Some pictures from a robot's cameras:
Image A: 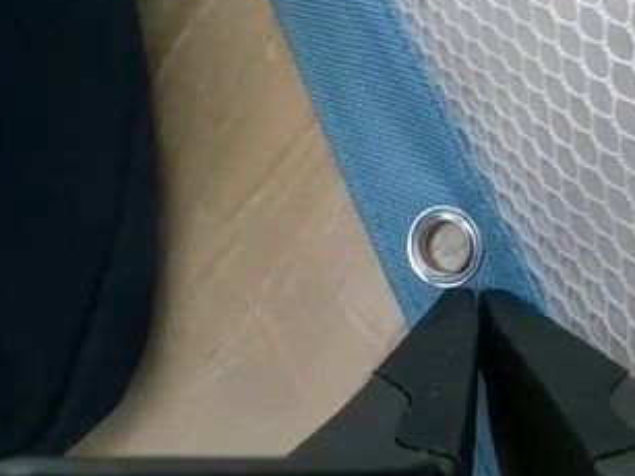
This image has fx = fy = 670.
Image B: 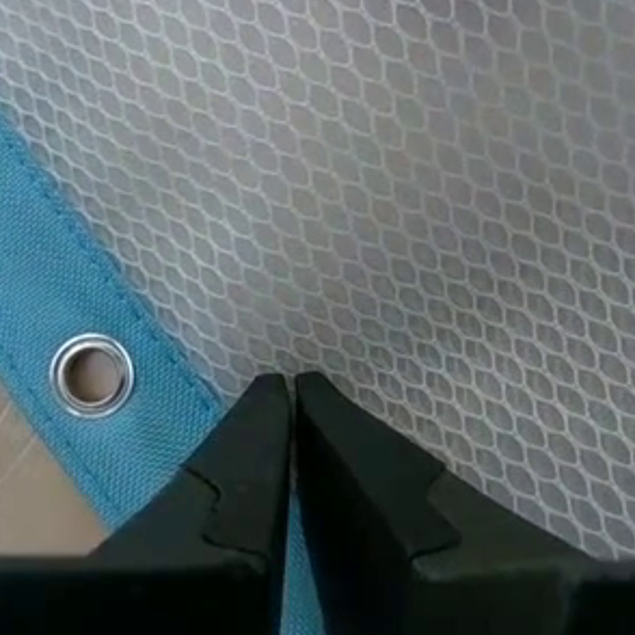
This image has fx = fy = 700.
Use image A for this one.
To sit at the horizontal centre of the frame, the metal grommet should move left.
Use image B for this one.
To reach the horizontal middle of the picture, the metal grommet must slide right.
